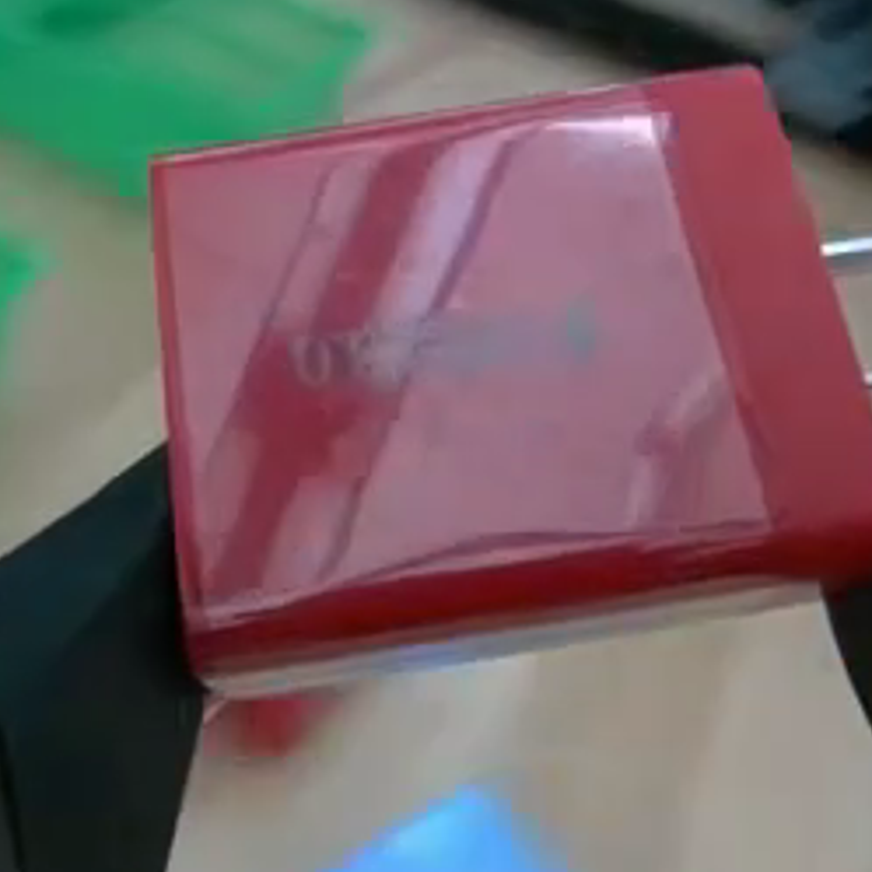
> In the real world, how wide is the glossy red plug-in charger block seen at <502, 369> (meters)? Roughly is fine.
0.05 m.
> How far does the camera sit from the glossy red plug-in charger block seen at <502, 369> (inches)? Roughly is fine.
3 in.
